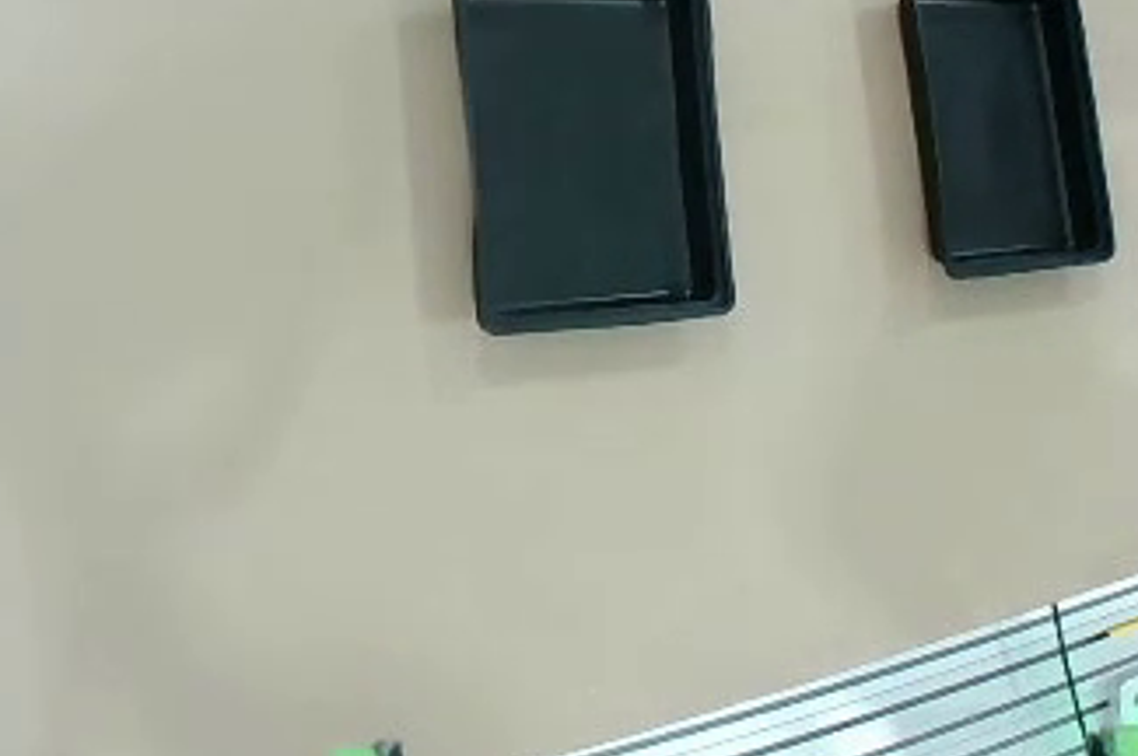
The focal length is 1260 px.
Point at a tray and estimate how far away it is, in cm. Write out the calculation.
Location: (590, 103)
Opposite edges: (471, 147), (715, 129)
Apparent size = √((715 - 471)² + (147 - 129)²) = 245 px
Physical size ≈ 13.0 cm
Distance from the camera = focal length × physical size / apparent size = 1260 × 13.0 / 245 = 66.9 cm
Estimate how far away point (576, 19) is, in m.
0.649
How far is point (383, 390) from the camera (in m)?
0.602
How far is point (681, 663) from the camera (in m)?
0.675
